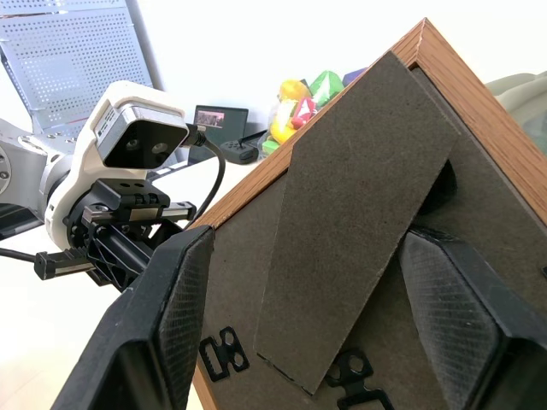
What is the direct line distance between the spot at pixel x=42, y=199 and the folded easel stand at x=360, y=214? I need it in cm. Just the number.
23.5
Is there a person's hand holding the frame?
No, there is no person's hand in view.
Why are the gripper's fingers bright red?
The gripper's fingers are not red; they are black.
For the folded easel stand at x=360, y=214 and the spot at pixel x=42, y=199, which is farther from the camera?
spot at pixel x=42, y=199
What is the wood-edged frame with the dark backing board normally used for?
It is normally used to hold and display a picture or photo.
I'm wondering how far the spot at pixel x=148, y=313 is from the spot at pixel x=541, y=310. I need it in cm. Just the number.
9.8
